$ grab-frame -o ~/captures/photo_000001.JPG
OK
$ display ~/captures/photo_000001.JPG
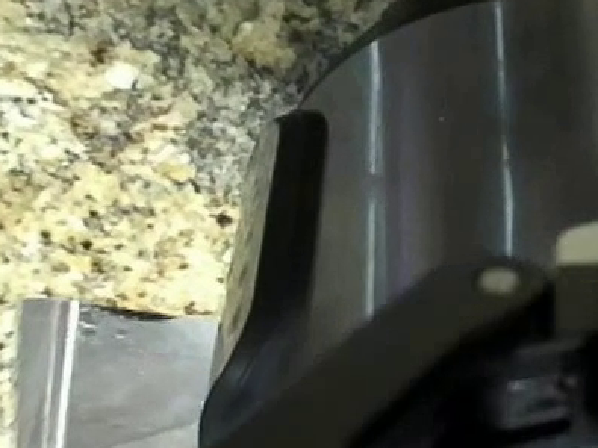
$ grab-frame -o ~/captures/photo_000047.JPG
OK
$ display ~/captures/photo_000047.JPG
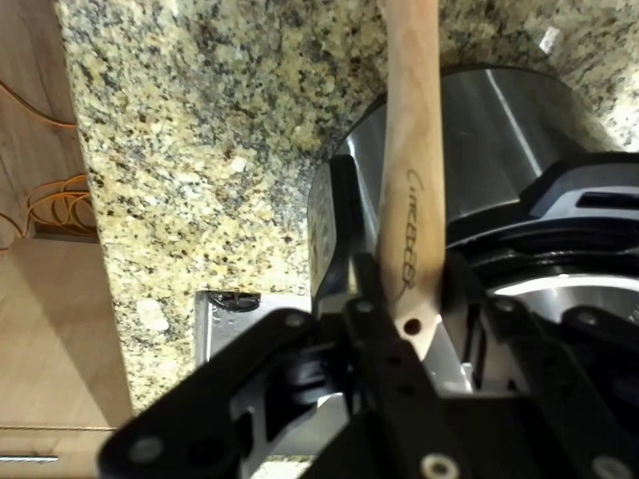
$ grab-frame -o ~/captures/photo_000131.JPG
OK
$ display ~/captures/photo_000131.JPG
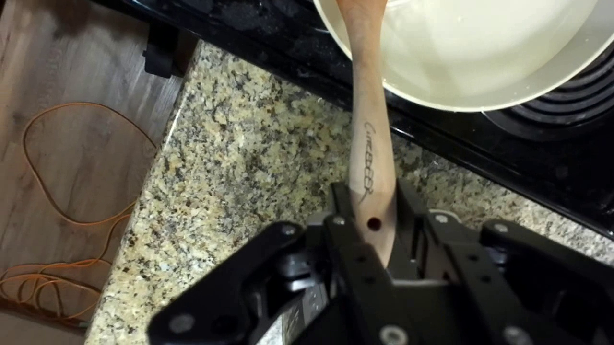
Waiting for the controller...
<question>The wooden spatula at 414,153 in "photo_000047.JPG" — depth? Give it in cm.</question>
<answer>16.3 cm</answer>
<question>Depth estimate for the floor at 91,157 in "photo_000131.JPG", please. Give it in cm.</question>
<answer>121.5 cm</answer>
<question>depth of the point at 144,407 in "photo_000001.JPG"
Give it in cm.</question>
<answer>107.3 cm</answer>
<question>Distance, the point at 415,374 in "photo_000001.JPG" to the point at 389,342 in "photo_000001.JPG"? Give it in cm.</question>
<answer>0.7 cm</answer>
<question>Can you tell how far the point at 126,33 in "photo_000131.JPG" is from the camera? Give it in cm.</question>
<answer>111.8 cm</answer>
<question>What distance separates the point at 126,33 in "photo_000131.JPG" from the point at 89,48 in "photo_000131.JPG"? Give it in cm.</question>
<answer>13.0 cm</answer>
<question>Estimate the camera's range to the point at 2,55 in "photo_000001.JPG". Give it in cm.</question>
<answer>50.6 cm</answer>
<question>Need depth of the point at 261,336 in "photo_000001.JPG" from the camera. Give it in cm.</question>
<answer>37.3 cm</answer>
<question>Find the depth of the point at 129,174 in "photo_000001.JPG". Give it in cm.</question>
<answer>56.2 cm</answer>
